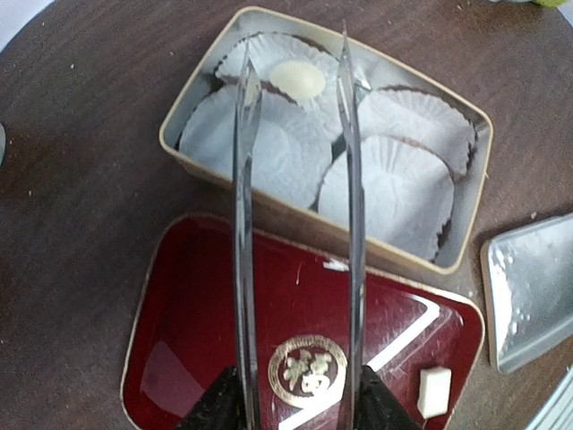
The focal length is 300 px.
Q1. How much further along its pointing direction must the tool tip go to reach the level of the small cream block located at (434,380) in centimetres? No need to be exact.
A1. 6 centimetres

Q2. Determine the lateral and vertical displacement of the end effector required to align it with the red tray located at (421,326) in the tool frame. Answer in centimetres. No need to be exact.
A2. Right 9 centimetres / down 6 centimetres

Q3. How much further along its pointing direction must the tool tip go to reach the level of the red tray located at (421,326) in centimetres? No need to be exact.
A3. 9 centimetres

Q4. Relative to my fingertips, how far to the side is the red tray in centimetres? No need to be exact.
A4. Right 9 centimetres

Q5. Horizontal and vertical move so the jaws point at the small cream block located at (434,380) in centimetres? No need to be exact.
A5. Right 10 centimetres / down 9 centimetres

